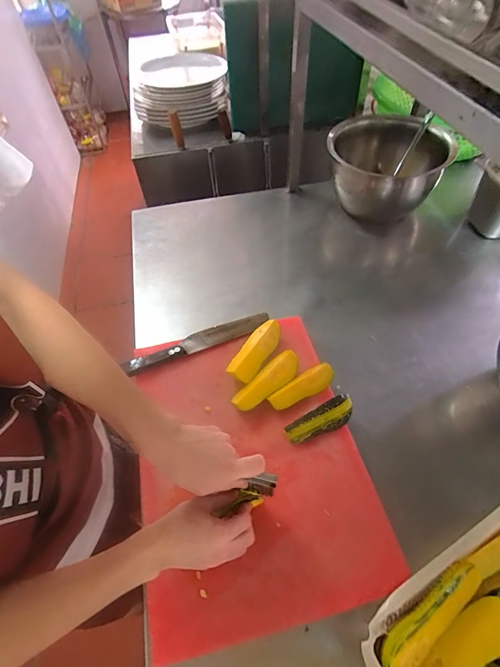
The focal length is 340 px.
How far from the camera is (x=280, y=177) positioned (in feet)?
4.670

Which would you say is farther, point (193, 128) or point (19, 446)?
point (193, 128)

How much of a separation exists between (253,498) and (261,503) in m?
0.027

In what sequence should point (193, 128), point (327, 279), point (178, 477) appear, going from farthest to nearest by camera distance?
point (193, 128)
point (327, 279)
point (178, 477)

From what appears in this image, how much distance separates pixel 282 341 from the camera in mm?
720

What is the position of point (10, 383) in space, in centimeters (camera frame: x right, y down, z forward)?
(-23.3, 5.0, 33.6)

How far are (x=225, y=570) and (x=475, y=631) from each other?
310mm

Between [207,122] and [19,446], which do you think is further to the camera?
[207,122]

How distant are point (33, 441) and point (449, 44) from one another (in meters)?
0.618

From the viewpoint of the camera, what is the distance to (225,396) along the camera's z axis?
2.078ft

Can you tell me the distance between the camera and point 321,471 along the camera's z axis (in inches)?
21.28

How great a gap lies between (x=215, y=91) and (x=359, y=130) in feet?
2.367

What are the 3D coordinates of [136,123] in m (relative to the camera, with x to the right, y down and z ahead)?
(-0.461, -0.850, 1.467)

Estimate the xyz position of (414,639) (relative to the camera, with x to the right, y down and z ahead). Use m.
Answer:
(0.185, 0.344, 0.364)

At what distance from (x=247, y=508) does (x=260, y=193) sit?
37.32 inches

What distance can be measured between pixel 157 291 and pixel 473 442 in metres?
0.780

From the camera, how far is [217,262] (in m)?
0.924

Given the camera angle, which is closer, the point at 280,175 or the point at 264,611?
the point at 264,611

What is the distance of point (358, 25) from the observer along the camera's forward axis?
566mm

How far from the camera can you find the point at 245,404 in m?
0.588

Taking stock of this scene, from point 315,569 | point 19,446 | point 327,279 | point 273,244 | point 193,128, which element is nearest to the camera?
point 19,446

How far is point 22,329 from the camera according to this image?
0.367 metres

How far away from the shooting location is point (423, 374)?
0.691m
